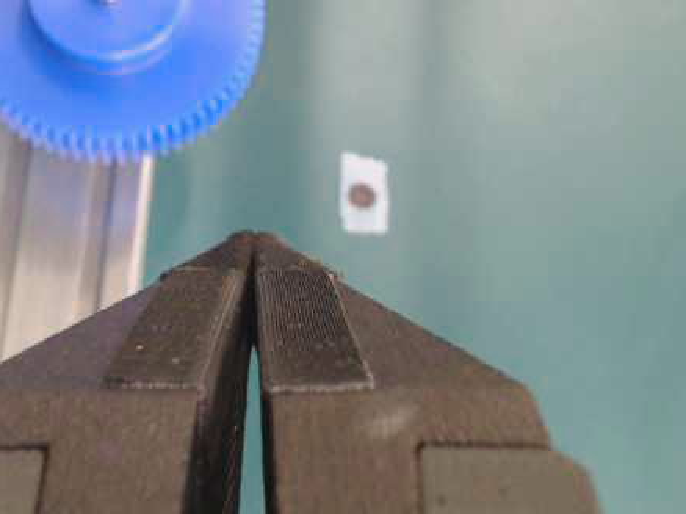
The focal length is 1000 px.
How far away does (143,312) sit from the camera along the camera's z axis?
0.110m

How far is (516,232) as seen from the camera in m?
0.382

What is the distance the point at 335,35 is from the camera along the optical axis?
1.289 feet

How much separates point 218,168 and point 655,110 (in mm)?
178

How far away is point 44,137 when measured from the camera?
298 mm

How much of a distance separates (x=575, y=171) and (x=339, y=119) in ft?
0.310

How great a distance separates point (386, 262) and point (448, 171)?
4.5cm

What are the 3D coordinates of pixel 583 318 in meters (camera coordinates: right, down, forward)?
(0.089, 0.023, 0.377)

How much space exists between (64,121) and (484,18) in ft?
0.614

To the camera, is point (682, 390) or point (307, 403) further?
point (682, 390)

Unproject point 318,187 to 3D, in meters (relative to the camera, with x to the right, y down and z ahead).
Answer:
(-0.009, -0.026, 0.374)

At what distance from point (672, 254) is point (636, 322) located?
0.032 m

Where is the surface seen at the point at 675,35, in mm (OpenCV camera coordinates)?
(138, -92, 419)

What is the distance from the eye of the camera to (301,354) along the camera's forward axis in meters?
0.097

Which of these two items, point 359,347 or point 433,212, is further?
point 433,212

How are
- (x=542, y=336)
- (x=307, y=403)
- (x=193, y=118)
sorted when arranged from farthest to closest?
1. (x=542, y=336)
2. (x=193, y=118)
3. (x=307, y=403)

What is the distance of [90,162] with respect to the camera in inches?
13.79

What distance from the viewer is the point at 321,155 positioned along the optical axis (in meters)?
0.377

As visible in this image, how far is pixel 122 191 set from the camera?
35.0 cm

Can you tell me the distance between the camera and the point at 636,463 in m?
0.366

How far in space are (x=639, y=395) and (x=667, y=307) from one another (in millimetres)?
36

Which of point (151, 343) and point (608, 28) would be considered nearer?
point (151, 343)

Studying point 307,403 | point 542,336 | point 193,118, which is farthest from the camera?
point 542,336
